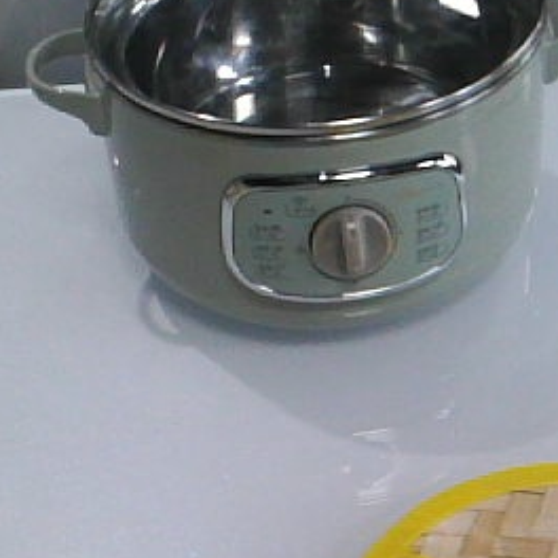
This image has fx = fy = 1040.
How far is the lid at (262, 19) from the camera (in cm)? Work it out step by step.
Actual span ~ 23.4 cm
Edges: (87, 19), (544, 19)
Span in pixels = 544 - 87 = 457 px
Depth = focal length * actual span / span in pixels = 1040 * 23.4 / 457 = 53.3 cm
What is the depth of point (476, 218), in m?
0.530
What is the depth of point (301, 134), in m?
0.468
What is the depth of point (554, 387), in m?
0.547
